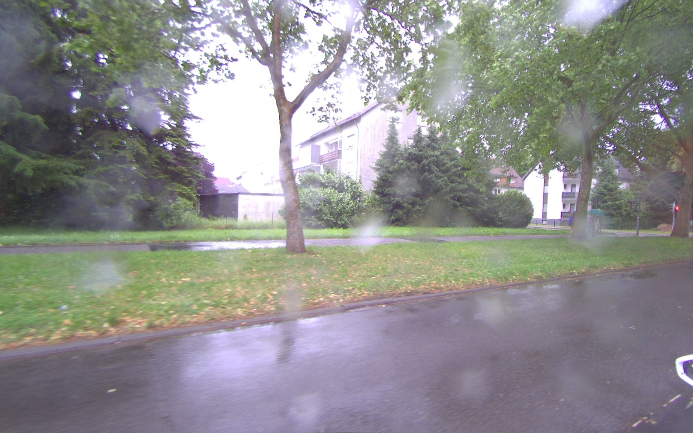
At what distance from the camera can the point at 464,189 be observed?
35.3 metres

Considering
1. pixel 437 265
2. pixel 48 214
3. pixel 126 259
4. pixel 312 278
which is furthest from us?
pixel 48 214

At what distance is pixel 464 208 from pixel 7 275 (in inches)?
1302

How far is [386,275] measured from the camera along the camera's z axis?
7491mm

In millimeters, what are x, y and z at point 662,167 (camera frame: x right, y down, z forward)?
(46840, -7330, 53037)

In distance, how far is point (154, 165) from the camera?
21681 millimetres

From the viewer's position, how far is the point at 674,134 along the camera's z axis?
25.7 m

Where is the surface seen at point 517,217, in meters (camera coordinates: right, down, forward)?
(17.28, -0.21, 36.54)

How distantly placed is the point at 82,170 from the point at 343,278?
1695cm

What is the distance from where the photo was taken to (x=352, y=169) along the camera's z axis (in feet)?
120

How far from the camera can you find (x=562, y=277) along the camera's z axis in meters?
8.97

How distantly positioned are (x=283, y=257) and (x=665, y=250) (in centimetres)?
1542

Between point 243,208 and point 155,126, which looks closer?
point 155,126

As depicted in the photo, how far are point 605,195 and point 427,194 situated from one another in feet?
98.8

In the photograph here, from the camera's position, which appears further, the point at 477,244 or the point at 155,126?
the point at 155,126

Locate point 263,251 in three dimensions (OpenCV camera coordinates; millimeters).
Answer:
(-2308, 831, 9597)

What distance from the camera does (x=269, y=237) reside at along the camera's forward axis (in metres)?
14.0

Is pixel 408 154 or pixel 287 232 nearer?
pixel 287 232

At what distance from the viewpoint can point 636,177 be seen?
2082 inches

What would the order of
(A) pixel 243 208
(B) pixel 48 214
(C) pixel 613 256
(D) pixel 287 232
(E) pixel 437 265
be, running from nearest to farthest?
(E) pixel 437 265
(D) pixel 287 232
(C) pixel 613 256
(B) pixel 48 214
(A) pixel 243 208

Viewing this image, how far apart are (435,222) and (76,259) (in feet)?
95.2

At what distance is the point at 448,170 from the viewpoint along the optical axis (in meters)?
33.6

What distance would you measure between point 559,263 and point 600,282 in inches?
63.5
